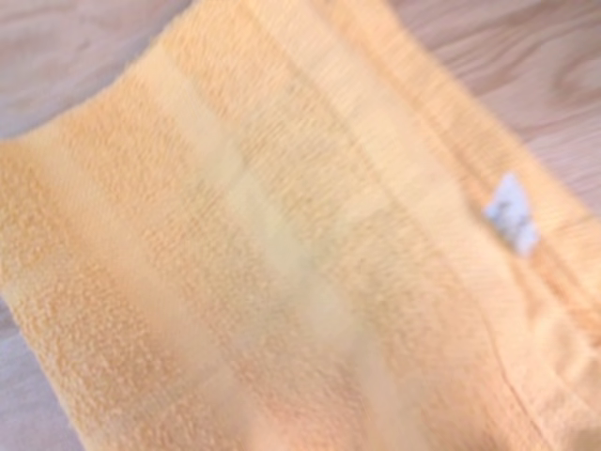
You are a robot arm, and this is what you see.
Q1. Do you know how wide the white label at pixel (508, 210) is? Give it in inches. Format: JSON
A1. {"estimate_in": 0.6}

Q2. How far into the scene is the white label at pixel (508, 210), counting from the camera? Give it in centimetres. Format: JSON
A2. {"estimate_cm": 22.0}

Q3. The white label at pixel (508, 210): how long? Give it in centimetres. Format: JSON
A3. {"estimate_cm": 2.5}

